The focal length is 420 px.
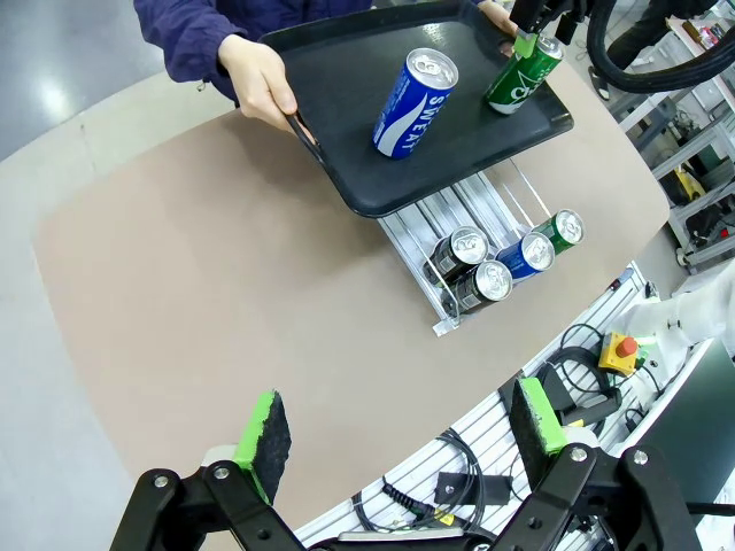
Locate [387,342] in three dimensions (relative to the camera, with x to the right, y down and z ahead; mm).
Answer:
(29, 87, 579)

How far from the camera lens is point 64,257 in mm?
506

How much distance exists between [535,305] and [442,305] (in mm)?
174

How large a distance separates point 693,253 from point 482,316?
2.059 m

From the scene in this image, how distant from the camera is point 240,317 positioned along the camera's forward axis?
54.5 centimetres

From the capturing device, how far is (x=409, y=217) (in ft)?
2.065

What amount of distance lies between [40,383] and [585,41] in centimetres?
352.3

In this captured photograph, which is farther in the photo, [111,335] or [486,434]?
[486,434]

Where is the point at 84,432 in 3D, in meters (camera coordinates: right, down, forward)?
(-0.977, 0.525, 1.139)

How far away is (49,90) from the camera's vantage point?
1.422 m

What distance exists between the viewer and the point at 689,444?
2.396 feet

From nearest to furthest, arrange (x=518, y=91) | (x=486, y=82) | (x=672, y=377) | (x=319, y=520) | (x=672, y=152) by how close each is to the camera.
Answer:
(x=518, y=91) < (x=486, y=82) < (x=319, y=520) < (x=672, y=377) < (x=672, y=152)

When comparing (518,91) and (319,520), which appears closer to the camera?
(518,91)

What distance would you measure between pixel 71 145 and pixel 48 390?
1.006 m

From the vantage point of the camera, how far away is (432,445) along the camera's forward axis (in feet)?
2.280

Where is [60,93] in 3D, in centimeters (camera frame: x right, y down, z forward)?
(-144.0, -88.0, 142.9)

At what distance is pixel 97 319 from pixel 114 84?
5.199ft

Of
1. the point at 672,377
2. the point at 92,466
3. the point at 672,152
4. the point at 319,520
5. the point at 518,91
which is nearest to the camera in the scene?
the point at 518,91

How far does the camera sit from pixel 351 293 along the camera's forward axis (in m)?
0.586

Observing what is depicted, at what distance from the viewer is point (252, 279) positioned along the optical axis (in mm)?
561

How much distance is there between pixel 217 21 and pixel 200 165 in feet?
0.730

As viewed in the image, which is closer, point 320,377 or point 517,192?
point 320,377

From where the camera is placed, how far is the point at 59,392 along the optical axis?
1.149 m
